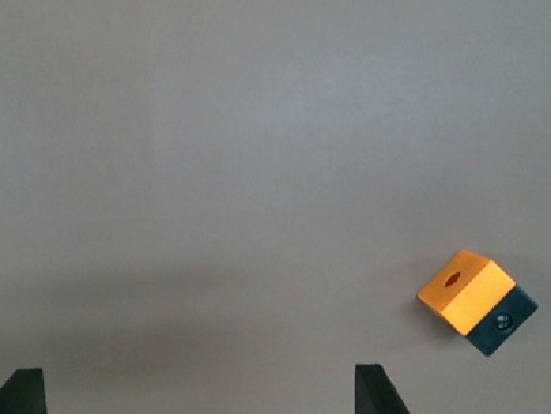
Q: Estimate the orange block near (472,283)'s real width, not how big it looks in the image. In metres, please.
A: 0.071 metres
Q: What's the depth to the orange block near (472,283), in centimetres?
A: 50.0 centimetres
